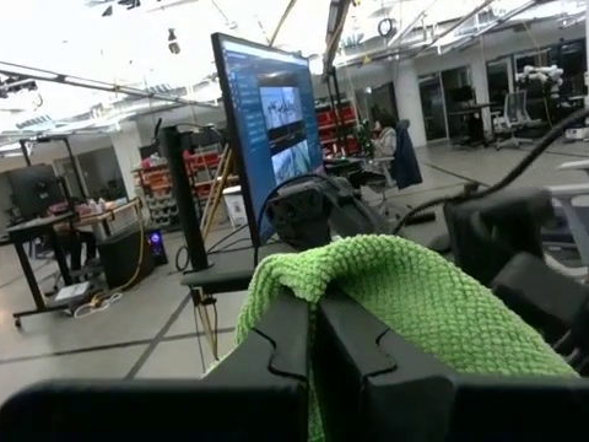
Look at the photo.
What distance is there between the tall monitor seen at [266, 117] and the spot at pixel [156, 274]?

distance from the tall monitor seen at [266, 117] to the spot at pixel [156, 274] is roughly 3.84 m

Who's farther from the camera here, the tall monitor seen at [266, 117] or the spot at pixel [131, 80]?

Measured from the camera, the farther of the tall monitor seen at [266, 117] and the spot at pixel [131, 80] is the spot at pixel [131, 80].

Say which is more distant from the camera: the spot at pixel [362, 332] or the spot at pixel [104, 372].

For the spot at pixel [362, 332] versus the spot at pixel [104, 372], the deeper object is the spot at pixel [104, 372].

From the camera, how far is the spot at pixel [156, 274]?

The distance between the lens and the spot at pixel [156, 274] is 4.36 m.

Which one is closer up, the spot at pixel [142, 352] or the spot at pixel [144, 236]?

Of the spot at pixel [142, 352] and the spot at pixel [144, 236], the camera is closer to the spot at pixel [142, 352].

